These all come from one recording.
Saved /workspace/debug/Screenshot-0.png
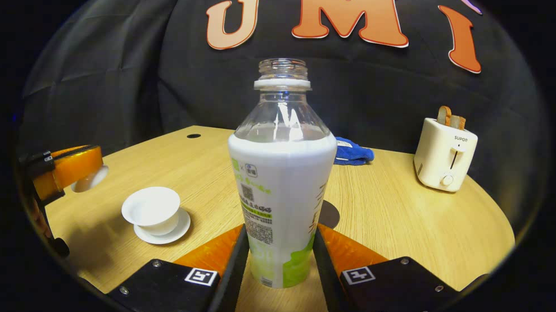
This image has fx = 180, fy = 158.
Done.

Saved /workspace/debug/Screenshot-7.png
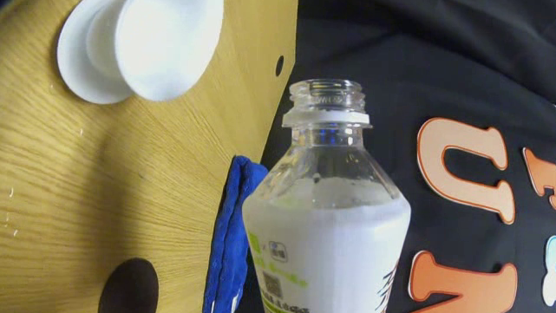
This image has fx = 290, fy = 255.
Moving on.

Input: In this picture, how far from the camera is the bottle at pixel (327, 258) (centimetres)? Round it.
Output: 8 centimeters.
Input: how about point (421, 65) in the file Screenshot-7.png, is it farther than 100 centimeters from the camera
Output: No.
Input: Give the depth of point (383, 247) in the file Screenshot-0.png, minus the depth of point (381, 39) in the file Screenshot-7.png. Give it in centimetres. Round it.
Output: -59 centimeters.
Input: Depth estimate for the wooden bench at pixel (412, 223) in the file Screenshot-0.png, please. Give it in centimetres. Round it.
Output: 22 centimeters.
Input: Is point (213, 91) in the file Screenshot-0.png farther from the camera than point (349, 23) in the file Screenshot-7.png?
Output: No.
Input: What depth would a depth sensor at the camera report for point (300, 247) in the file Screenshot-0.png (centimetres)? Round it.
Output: 11 centimeters.
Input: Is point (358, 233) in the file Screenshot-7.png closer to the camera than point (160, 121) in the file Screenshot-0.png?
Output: Yes.
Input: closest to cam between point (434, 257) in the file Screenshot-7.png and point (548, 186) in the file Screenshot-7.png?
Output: Point (434, 257) in the file Screenshot-7.png.
